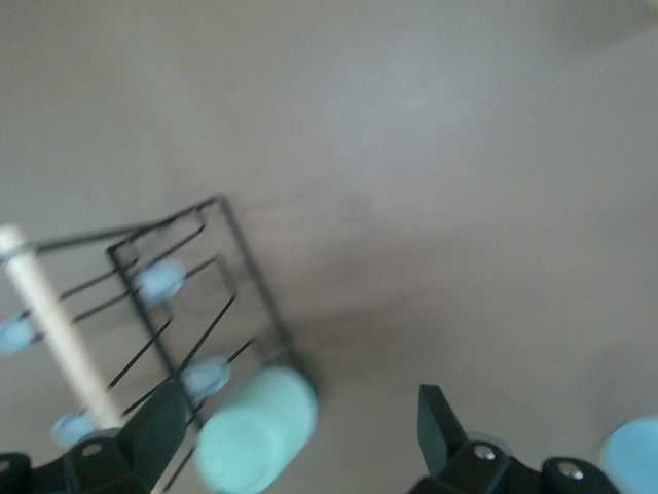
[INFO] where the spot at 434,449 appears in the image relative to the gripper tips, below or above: below
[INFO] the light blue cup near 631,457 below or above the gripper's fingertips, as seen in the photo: below
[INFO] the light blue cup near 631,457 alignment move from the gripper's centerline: 29.4 centimetres to the right, 15.9 centimetres down
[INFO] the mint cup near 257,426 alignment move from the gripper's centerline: 3.8 centimetres to the left, 7.0 centimetres down
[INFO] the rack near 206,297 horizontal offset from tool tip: 11.2 centimetres to the left
